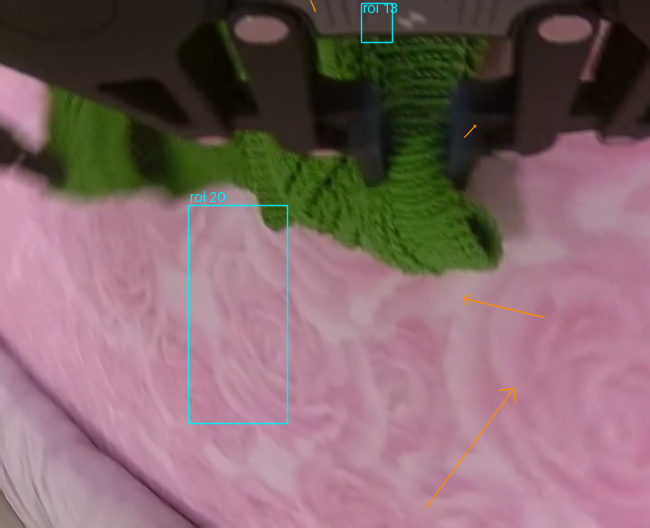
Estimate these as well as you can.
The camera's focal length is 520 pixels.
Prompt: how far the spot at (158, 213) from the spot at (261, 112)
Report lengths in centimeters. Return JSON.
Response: {"answer_cm": 28.3}

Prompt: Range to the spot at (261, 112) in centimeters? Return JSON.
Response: {"answer_cm": 9.1}

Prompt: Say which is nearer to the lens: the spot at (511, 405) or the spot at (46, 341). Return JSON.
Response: {"answer": "spot at (511, 405)"}

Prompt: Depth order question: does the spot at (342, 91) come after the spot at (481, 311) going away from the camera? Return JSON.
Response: {"answer": false}

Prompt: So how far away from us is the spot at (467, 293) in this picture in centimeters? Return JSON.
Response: {"answer_cm": 20.3}

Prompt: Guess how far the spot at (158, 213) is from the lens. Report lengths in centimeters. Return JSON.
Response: {"answer_cm": 35.3}

